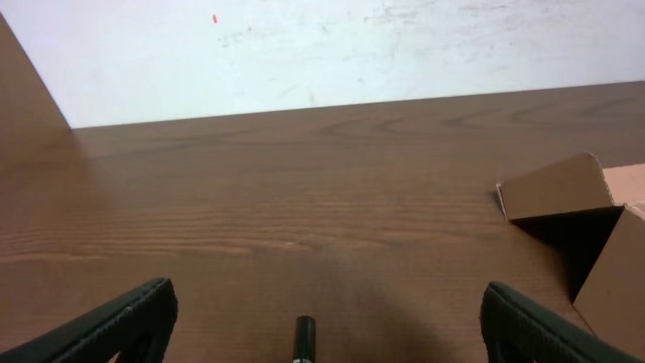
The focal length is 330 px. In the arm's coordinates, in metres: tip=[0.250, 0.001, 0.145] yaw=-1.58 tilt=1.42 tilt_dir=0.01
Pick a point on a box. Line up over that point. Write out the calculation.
Box: pixel (569, 188)
Spot straight below the gripper: below the image
Error right in the image ≈ 0.168 m
Error up in the image ≈ 0.131 m
Image right, in the arm's axes = (cos(yaw), sin(yaw)) = (cos(-1.58), sin(-1.58)) = (-0.009, -1.000)
Image up, in the arm's axes = (-sin(yaw), cos(yaw)) = (1.000, -0.009)
Move = error right × image right + error up × image up = 0.168 × (-0.009, -1.000) + 0.131 × (1.000, -0.009) = (0.129, -0.169) m
New position = tip + move = (0.250, 0.001) + (0.129, -0.169) = (0.379, -0.168) m
Distance to move = √(0.129² + (-0.169)²) = 0.213 m
Lined up before the move (within 0.02 m)? 0.213 ≥ 0.02, so no
